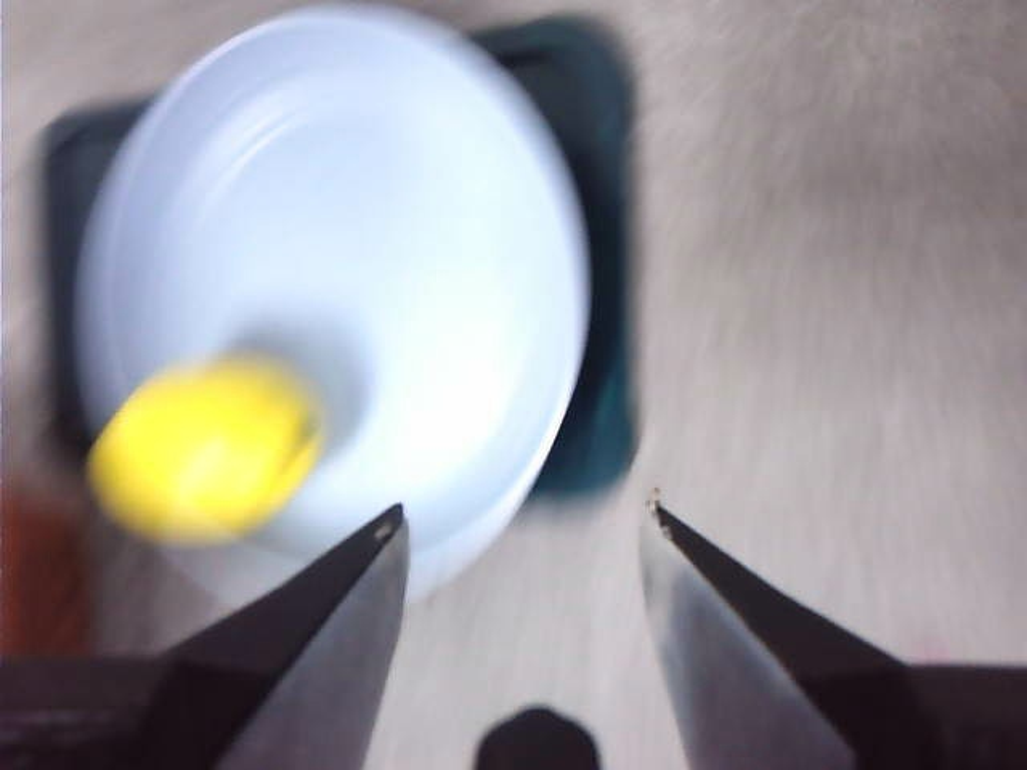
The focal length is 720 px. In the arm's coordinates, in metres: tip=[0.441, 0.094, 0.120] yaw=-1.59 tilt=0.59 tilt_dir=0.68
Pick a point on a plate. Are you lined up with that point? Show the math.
Plate: at (401, 209)
Going straight down, the gripper lands at: (655, 484)
Gap right in the picture ≈ -0.084 m
Gap up in the picture ≈ 0.092 m
Picture right, in the arm's axes = (cos(yaw), sin(yaw)) = (cos(-1.59), sin(-1.59)) = (-0.019, -1.000)
Picture up, in the arm's axes = (-sin(yaw), cos(yaw)) = (1.000, -0.019)
Move = gap right × picture right + gap up × picture up = -0.084 × (-0.019, -1.000) + 0.092 × (1.000, -0.019) = (0.094, 0.082) m
Target = tip + move = (0.441, 0.094) + (0.094, 0.082) = (0.535, 0.176) m
Distance to move = √(0.094² + 0.082²) = 0.125 m
Lined up (within 0.02 m)? 0.125 ≥ 0.02, so no
